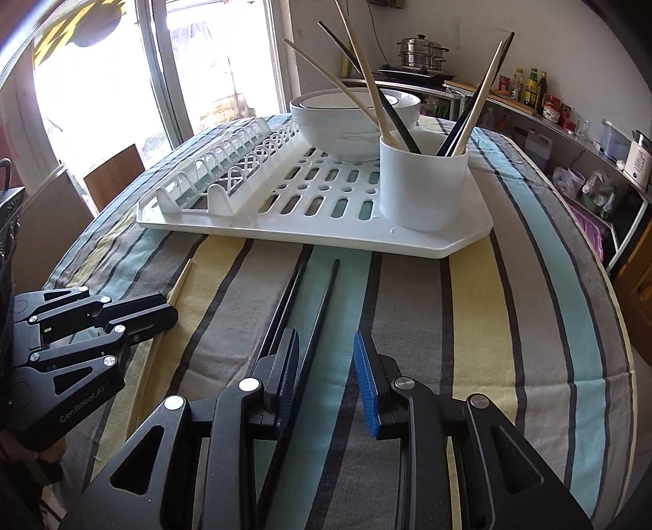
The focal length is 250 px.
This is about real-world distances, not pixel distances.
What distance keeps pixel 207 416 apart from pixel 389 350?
10.2 centimetres

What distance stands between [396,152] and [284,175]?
0.157 m

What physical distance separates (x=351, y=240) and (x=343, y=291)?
0.035m

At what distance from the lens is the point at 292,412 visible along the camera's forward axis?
116mm

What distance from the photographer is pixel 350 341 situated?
0.463ft

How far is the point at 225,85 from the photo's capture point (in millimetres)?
1803

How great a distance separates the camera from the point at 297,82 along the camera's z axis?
1.077 metres

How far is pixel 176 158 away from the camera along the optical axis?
0.411 meters

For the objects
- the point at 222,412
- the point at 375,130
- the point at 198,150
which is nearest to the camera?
the point at 222,412

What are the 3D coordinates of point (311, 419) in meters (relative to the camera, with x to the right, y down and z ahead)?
(-0.006, 0.075, 0.113)

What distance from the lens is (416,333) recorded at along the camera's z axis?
0.460 ft

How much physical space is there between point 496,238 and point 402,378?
179 mm

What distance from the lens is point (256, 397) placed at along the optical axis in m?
0.074

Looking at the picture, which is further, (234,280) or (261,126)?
(261,126)

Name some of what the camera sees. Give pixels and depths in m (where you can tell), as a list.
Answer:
- wooden chopstick [181,283]: 0.181 m
- chair [116,171]
- white drying rack [285,235]: 0.183 m
- white holder cup [424,192]: 0.155 m

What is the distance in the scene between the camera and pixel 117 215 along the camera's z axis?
0.952 ft

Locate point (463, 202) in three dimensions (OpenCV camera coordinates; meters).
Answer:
(0.122, -0.062, 0.189)

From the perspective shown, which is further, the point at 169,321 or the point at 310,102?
the point at 310,102
